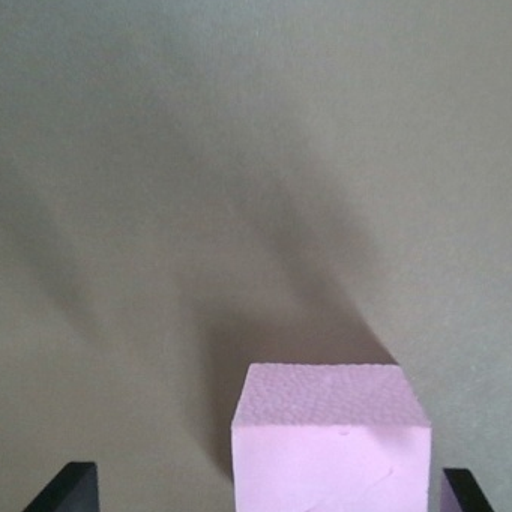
What horizontal-and-vertical displacement aligns the gripper with the pink block located at 329,437 in inches?
Right by 0.7in; up by 0.5in.
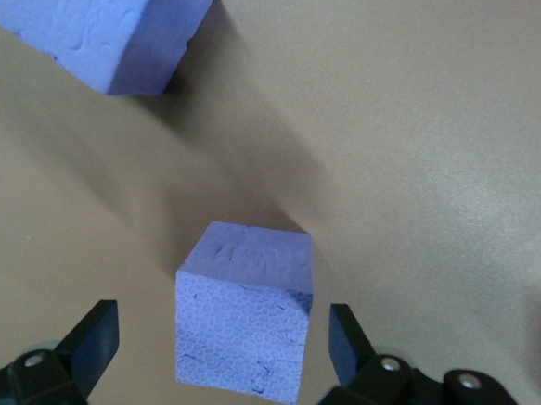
What horizontal-and-vertical displacement aligns the gripper with the blue block located at 117,20 in inches?
Left by 1.5in; up by 5.0in.
